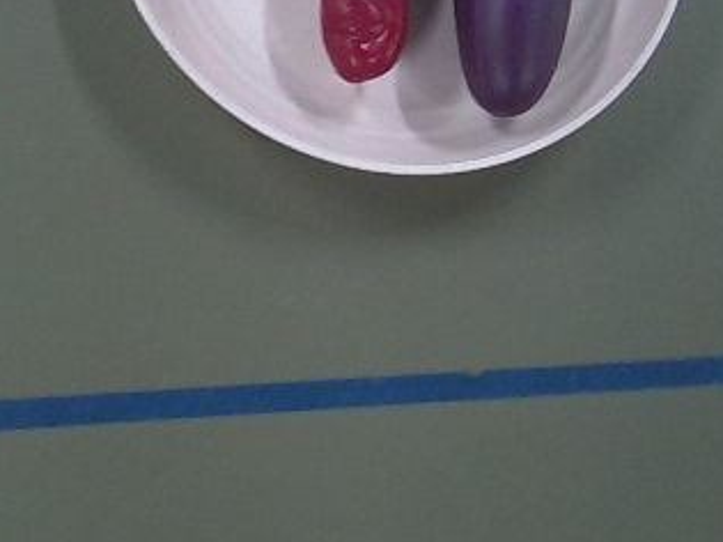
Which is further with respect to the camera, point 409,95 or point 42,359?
point 409,95

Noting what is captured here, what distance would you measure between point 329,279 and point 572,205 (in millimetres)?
90

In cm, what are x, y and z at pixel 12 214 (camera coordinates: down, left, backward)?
(-1.9, 11.6, -34.9)

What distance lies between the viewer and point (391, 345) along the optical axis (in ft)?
1.194

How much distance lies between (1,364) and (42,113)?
0.277 ft

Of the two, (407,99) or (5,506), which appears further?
(407,99)

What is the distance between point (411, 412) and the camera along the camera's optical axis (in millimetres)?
363

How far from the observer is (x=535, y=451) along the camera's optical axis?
0.368 meters

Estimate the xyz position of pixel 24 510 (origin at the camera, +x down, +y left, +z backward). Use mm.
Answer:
(76, 108, -341)

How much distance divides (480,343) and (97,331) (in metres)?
0.129

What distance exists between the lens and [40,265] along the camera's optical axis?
34.9cm

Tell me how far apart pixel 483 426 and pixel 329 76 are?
0.130 meters

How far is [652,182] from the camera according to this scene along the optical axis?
38.4cm

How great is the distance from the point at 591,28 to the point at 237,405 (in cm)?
18.0

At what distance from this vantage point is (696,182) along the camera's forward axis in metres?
0.386

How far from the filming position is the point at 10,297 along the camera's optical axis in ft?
1.136

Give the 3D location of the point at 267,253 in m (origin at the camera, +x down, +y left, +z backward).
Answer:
(-0.006, 0.032, -0.361)

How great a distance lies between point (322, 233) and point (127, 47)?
3.66 inches

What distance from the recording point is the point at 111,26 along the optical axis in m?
0.360

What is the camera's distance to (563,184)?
379 millimetres

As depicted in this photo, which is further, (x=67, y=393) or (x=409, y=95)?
(x=409, y=95)
